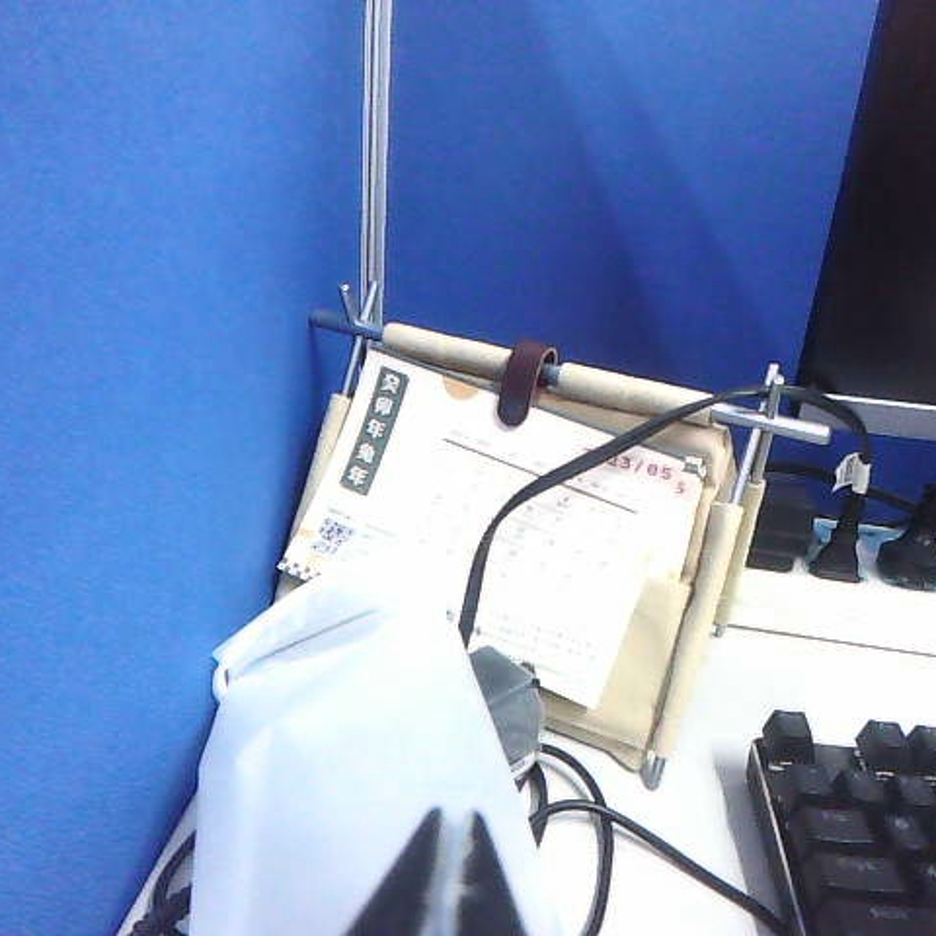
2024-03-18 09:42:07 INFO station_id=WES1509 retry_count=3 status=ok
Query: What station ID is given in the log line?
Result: WES1509
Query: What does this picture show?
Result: It shows the corner of a white desk beside blue partition panels, with a calendar on a fabric stand, a white plastic bag, black cables and part of a black keyboard, and dark gripper tips at the bottom edge.
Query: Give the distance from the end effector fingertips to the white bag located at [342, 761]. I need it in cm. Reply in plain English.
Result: Distance from the claw tips to the white bag located at [342, 761] is estimated at 19.8 centimeters.
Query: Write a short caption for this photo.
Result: A cluttered desk corner against a blue office partition.
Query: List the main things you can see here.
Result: White bag, calendar on a stand, black cables, keyboard, plugs, blue partition
